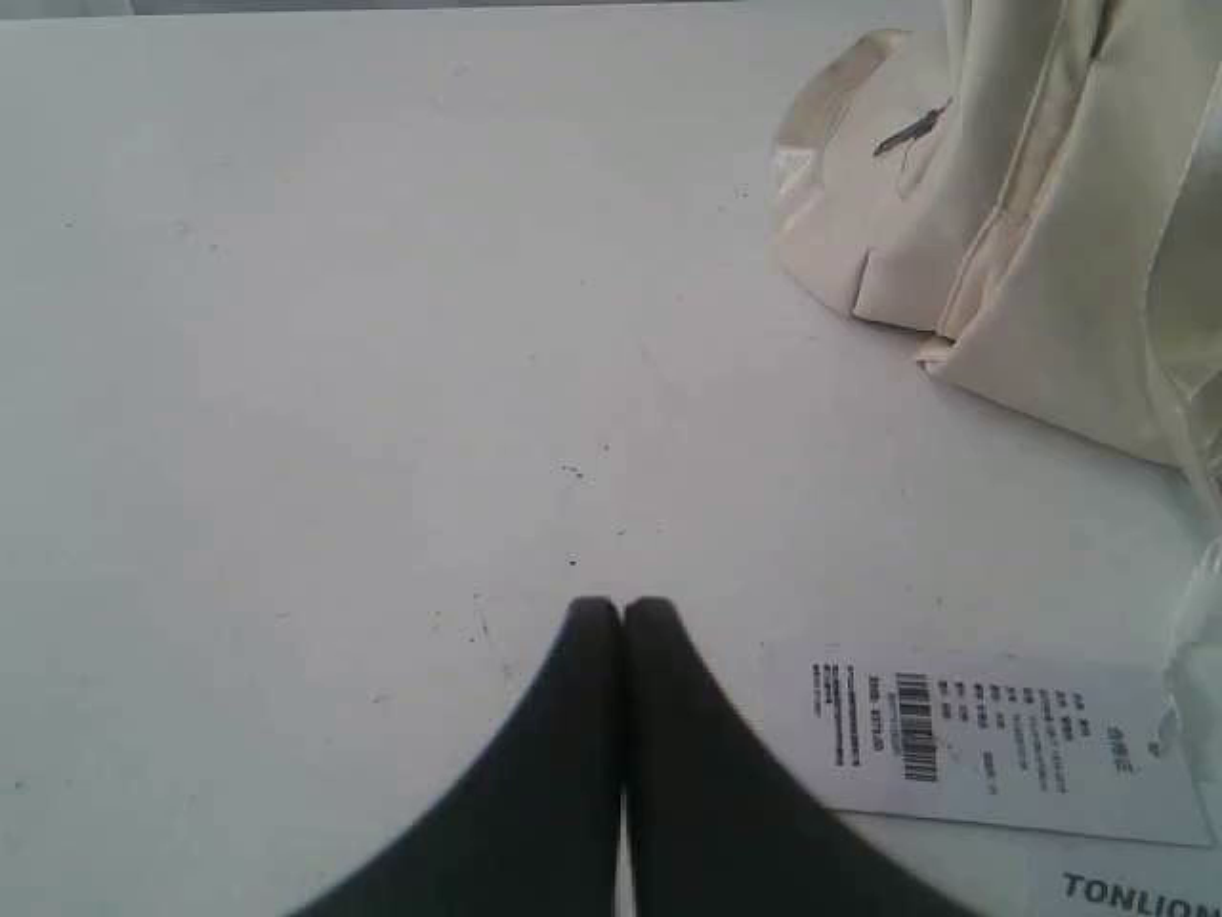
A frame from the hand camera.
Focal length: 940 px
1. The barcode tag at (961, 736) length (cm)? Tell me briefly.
Around 9.3 cm, longest side.
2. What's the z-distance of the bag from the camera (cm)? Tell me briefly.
It's 31.0 cm away.
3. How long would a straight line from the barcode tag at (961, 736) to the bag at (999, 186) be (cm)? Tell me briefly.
Somewhere around 17.5 cm.
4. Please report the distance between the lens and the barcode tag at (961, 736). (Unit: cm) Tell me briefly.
The camera is 24.4 cm from the barcode tag at (961, 736).
